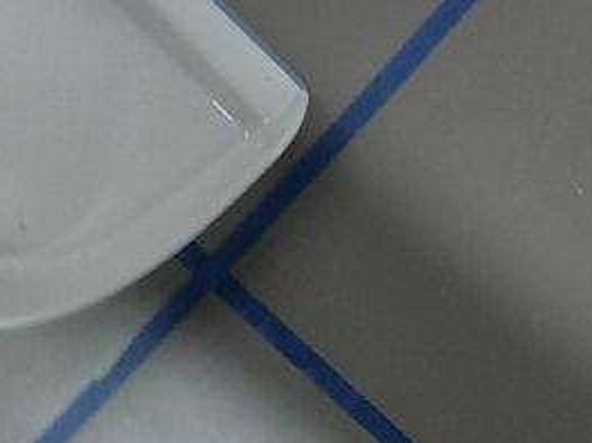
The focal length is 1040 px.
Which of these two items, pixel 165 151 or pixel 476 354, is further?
pixel 476 354

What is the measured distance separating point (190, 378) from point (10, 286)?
81 mm

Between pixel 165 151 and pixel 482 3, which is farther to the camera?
pixel 482 3

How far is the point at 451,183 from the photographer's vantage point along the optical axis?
1.414ft

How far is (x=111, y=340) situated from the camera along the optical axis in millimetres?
409

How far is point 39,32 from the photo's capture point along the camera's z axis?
388mm

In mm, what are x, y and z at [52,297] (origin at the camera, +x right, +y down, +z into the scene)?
(-91, 29, 385)

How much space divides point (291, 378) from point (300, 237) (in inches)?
2.28

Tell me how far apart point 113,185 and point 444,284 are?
14.1 centimetres

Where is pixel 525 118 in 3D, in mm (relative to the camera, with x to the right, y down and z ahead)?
(93, -42, 435)

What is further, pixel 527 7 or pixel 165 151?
pixel 527 7

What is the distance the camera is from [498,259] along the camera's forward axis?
435mm

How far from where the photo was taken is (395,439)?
1.399 ft

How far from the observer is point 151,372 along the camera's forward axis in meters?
0.412

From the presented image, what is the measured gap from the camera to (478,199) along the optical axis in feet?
1.421

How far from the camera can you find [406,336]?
43.0 cm

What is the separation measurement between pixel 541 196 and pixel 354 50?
0.098 meters

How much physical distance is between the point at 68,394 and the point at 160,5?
0.507ft

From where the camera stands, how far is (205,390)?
0.417 meters

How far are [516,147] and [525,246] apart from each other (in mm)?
41

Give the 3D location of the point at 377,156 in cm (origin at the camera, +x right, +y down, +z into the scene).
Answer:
(3.2, -2.6, 42.5)
